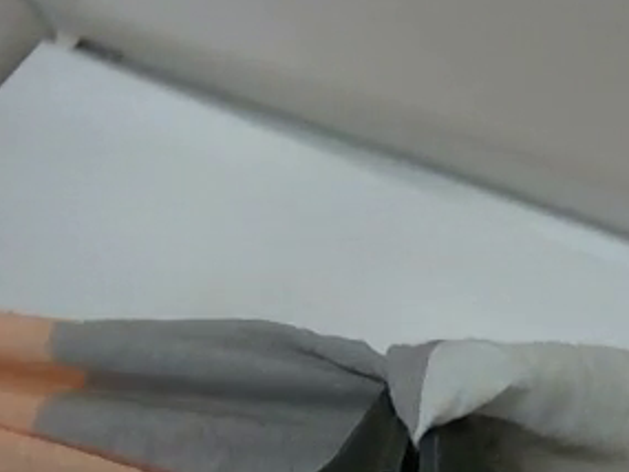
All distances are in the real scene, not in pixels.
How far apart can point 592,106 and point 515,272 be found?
12.5 centimetres

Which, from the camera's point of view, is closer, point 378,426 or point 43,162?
point 378,426

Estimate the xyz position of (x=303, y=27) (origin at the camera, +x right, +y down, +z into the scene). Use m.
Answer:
(-0.005, -0.105, 0.456)

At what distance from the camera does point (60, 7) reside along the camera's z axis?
635mm

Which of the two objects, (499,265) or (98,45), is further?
(98,45)

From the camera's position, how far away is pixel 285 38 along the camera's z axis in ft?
1.569

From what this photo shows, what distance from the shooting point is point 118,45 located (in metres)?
0.633

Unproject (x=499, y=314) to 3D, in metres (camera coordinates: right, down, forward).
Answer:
(0.098, 0.042, 0.453)

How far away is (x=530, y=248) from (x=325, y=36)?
156mm

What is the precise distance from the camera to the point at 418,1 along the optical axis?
37.6 cm

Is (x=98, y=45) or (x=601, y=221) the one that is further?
(x=98, y=45)

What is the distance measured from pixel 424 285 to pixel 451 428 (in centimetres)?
36.1

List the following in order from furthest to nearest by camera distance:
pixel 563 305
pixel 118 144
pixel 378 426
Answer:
pixel 118 144, pixel 563 305, pixel 378 426

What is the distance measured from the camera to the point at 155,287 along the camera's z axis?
0.535 metres

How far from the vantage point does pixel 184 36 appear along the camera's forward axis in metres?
0.554

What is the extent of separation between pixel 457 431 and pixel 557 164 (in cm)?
32.9

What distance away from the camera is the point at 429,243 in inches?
19.34

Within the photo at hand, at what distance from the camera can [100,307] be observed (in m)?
0.540

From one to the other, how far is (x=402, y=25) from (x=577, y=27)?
0.096m

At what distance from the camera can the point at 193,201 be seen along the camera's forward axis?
0.563 metres

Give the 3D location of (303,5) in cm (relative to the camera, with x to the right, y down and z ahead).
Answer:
(-0.4, -11.1, 43.8)

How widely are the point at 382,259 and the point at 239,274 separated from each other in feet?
0.283

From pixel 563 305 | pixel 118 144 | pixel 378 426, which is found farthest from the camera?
pixel 118 144
